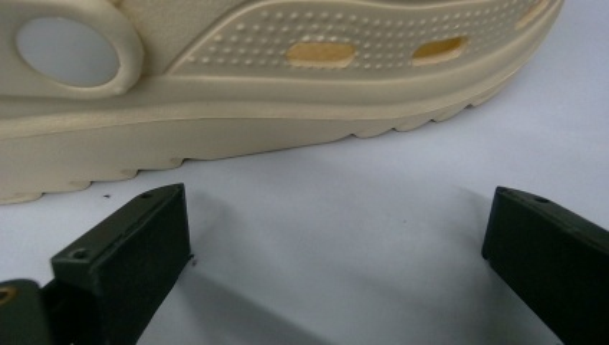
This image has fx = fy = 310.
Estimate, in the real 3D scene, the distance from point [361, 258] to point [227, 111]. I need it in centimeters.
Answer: 6.0 cm.
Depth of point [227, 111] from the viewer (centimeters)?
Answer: 9.1 cm.
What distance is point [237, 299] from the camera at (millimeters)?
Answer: 92 mm.
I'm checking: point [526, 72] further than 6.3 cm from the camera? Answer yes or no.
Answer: Yes.
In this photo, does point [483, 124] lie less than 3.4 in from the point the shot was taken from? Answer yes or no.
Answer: No.
